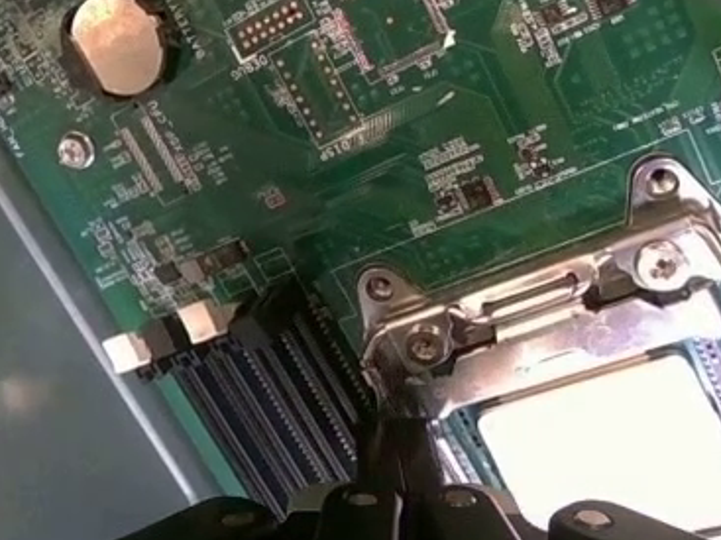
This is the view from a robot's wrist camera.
**Report the depth value at the cpu at (611,444). Use cm. Not visible? Then just say 'n/a'.**
15.1

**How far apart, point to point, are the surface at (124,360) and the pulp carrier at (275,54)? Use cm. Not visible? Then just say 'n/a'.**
n/a

**Point to the coin battery, then give the depth in cm. Not visible? Then just say 'n/a'.**
(118,40), 14.2 cm

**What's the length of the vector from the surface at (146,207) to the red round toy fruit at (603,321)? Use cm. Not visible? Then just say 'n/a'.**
n/a

